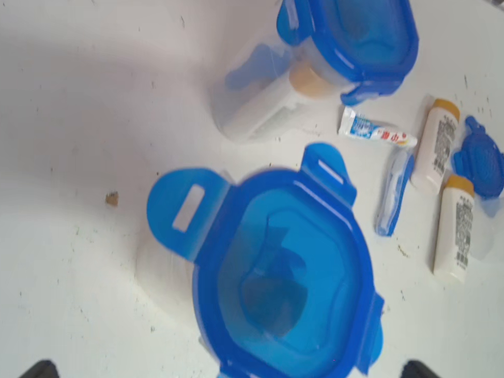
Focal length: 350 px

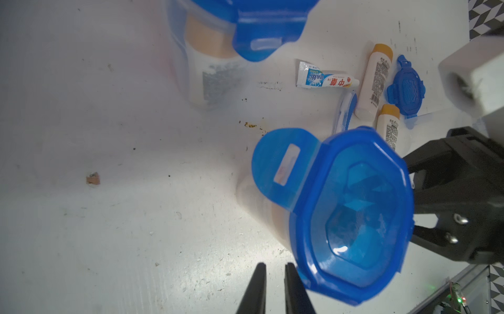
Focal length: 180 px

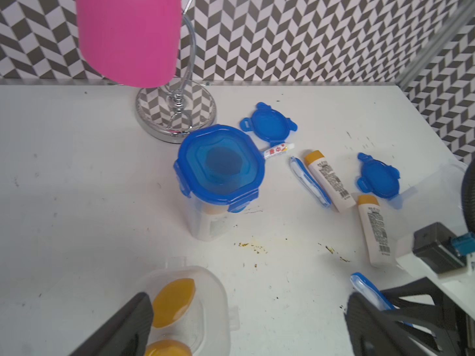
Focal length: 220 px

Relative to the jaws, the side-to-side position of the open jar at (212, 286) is 36mm left.
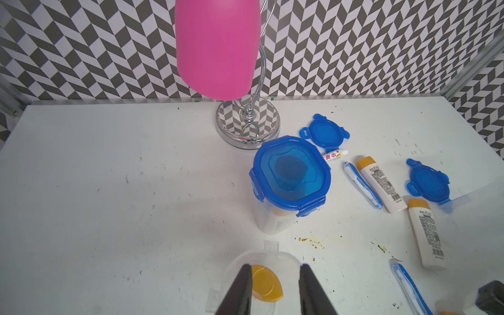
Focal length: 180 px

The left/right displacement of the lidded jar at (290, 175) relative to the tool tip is 25mm right.
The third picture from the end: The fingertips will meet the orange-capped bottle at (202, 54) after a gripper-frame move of 36mm left, 97mm up and 49mm forward.
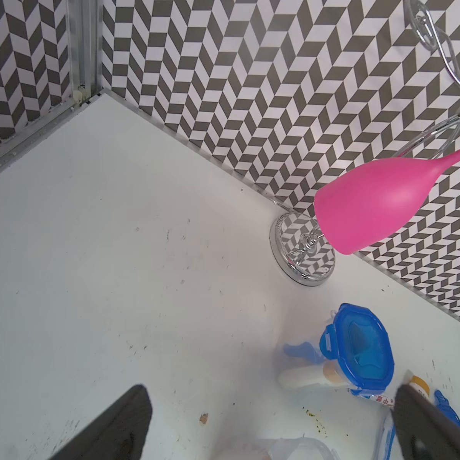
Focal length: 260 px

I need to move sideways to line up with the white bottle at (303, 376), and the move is 52mm right.
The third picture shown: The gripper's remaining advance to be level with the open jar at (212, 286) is 136mm.
